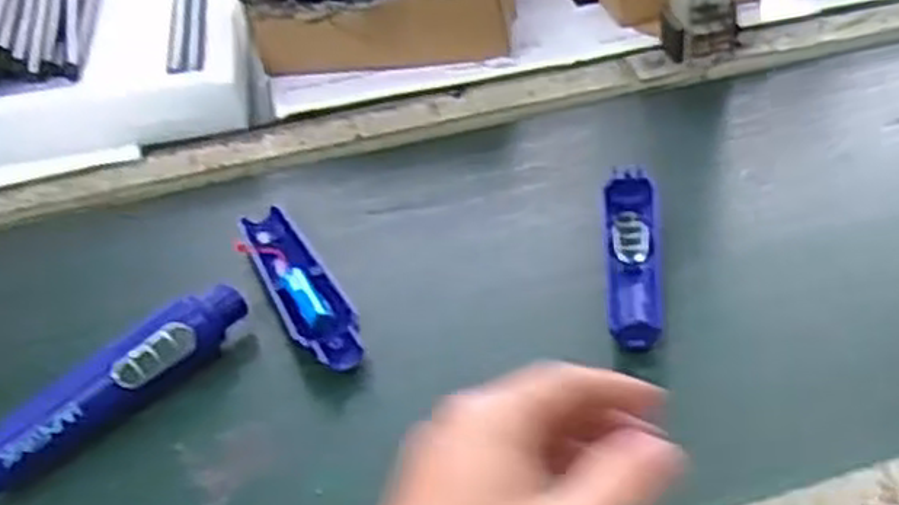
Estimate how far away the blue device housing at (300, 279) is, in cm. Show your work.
Endpoints: (244, 216), (348, 372)
Real span ~ 12.1 cm
Span in the image = sqrt((348 - 244)**2 + (372 - 216)**2) = 187 px
Focal length ~ 1010 px
Distance = focal length * real span / span in the image = 1010 * 12.1 / 187 = 65.4 cm
